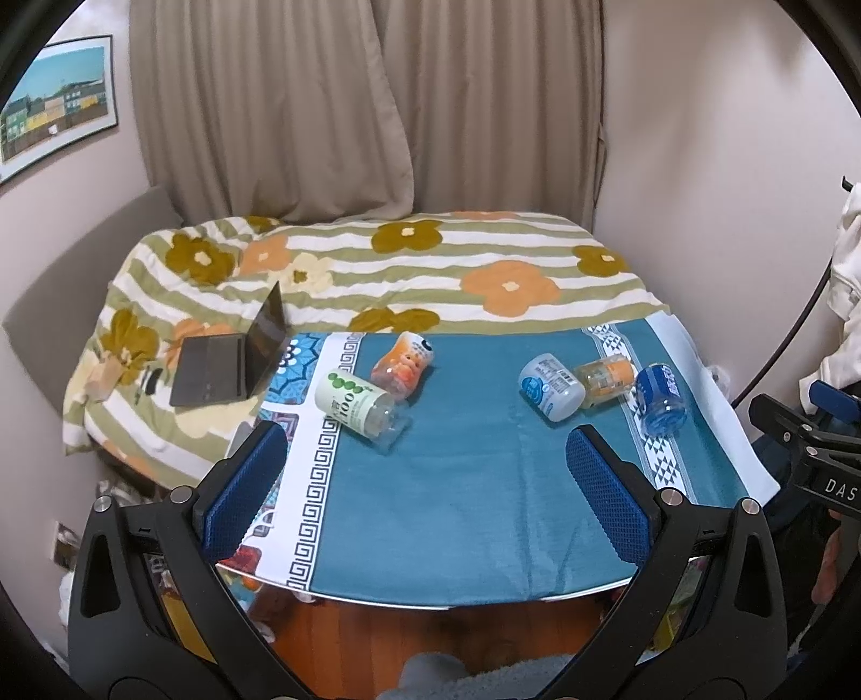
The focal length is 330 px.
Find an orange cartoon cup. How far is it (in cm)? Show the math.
Position in the image: (402, 365)
Edges: (387, 352), (421, 376)
Apparent size = sqrt((421 - 387)^2 + (376 - 352)^2) = 42 px
Real size ≈ 5.4 cm
Distance from the camera = focal length * real size / apparent size = 330 * 5.4 / 42 = 42.4 cm
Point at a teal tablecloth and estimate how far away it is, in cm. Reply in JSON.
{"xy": [462, 484], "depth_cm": 34.8}
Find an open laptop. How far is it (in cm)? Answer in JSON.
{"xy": [237, 355], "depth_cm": 80.1}
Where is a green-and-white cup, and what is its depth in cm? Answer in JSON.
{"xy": [358, 406], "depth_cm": 36.9}
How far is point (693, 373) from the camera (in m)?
0.40
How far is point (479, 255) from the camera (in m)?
1.08
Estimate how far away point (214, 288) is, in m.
1.00
